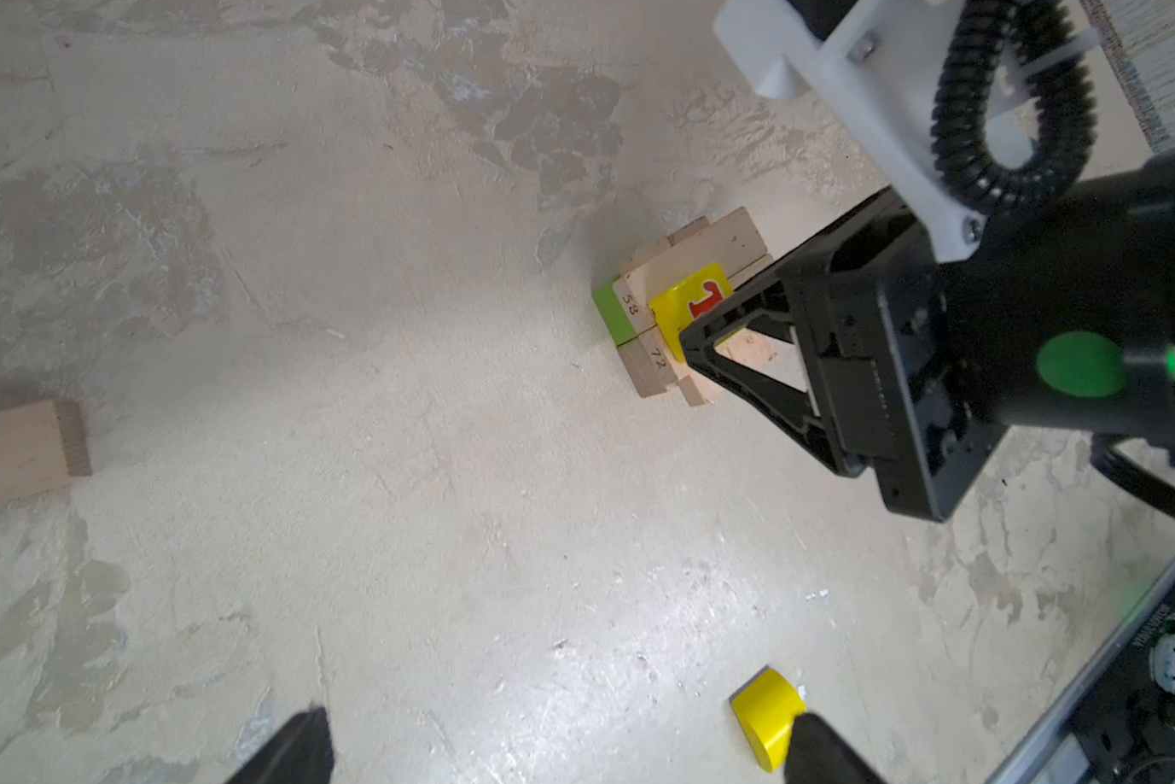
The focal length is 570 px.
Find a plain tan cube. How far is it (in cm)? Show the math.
Location: (25, 452)
Endpoints: (14, 408), (36, 493)
Span in the image = sqrt((36 - 14)**2 + (493 - 408)**2) = 88 px
Physical span ~ 3.1 cm
Depth = focal length * physical span / span in the image = 570 * 3.1 / 88 = 20.1 cm
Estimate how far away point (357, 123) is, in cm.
28.5
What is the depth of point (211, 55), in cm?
27.0
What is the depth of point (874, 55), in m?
0.144
